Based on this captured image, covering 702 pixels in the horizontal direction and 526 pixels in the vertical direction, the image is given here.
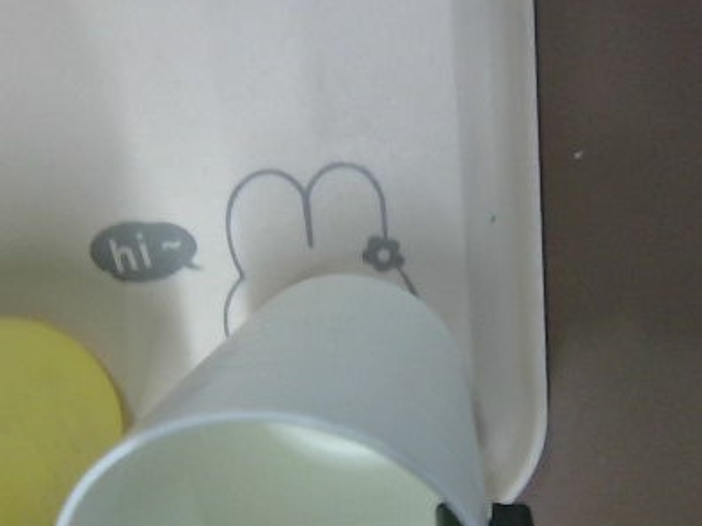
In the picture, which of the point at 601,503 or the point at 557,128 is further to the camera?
the point at 601,503

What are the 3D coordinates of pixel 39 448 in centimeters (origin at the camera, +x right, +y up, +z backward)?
(-6.6, -4.0, -18.3)

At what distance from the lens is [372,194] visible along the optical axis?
8.32 inches

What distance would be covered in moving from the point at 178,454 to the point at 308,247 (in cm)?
6.1

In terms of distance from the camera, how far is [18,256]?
0.746 feet

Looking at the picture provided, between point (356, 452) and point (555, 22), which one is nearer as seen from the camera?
point (555, 22)

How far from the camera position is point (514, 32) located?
19.5cm

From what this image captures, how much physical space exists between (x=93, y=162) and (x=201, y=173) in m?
0.028

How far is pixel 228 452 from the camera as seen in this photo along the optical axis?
0.669ft

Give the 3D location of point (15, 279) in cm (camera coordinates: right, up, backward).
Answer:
(-8.9, -0.4, -22.9)

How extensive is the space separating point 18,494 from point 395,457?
80 millimetres

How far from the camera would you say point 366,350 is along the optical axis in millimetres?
170

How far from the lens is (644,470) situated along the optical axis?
22.2 cm

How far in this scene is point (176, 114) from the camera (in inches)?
8.38

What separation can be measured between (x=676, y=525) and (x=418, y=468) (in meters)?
0.126

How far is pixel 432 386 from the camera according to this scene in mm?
173

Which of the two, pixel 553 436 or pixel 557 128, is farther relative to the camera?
pixel 553 436

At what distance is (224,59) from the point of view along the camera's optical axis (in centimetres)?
20.8

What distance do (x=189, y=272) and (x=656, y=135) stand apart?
12.6 centimetres

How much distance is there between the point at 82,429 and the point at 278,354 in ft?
0.228

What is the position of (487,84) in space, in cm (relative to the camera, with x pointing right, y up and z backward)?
(3.4, 4.4, -20.0)
